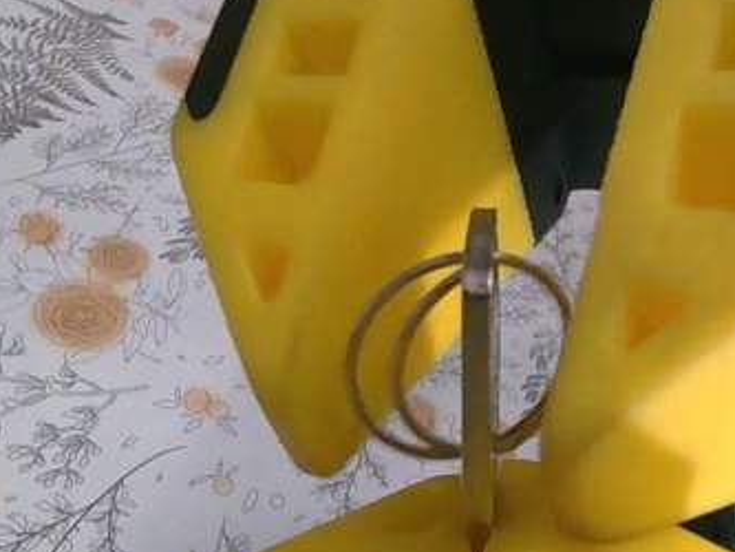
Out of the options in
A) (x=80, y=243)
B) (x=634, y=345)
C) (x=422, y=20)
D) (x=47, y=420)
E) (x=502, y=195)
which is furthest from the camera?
(x=80, y=243)

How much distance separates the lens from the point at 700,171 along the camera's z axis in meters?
0.072

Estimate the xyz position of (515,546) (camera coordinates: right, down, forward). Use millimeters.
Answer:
(13, 23, 75)

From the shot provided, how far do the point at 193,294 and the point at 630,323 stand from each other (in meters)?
0.382

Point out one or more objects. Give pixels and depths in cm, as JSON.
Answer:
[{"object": "key", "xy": [480, 330], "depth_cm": 7.8}]

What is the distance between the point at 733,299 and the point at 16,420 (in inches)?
13.37

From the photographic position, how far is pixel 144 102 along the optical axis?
527 millimetres

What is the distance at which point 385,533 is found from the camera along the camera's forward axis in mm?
79

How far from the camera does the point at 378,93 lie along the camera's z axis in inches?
3.48

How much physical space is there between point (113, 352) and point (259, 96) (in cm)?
31.9

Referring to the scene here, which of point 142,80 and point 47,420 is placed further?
point 142,80

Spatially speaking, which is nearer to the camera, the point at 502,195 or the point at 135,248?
the point at 502,195

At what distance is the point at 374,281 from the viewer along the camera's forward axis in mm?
90

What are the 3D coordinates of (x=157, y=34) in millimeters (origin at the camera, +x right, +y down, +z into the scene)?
(-140, -163, 584)

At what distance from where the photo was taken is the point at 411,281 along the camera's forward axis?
0.309 ft

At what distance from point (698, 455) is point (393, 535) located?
2.8 centimetres

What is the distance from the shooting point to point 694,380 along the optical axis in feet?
0.203

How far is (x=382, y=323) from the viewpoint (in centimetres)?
9.1
